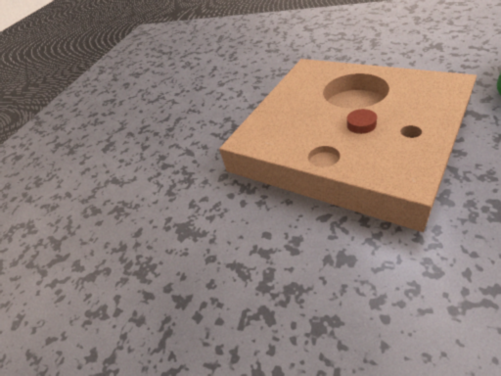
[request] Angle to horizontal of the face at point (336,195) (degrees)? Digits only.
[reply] 90
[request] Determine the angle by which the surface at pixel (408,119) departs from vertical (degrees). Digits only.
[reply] 90
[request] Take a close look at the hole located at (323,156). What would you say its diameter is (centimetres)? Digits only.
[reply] 2
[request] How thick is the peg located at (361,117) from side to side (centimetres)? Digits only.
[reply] 2
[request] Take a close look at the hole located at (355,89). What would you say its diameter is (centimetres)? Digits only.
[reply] 5
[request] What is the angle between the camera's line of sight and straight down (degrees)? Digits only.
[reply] 45
